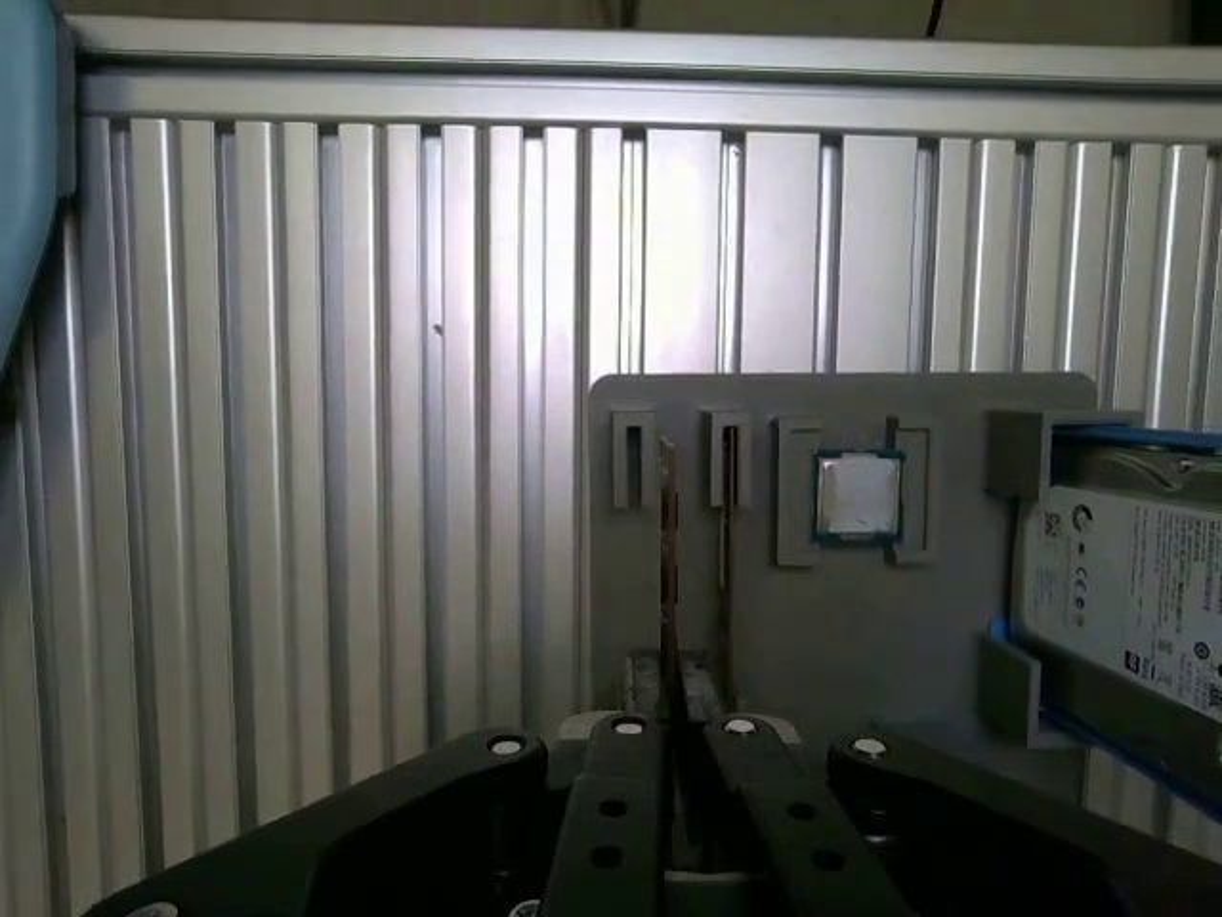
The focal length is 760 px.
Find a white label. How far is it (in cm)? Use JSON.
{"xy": [1121, 572], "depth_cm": 24.0}
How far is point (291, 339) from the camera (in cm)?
29.6
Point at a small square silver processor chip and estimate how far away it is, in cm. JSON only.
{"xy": [860, 482], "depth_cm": 28.8}
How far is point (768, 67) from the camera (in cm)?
29.0
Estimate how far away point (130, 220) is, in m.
0.290
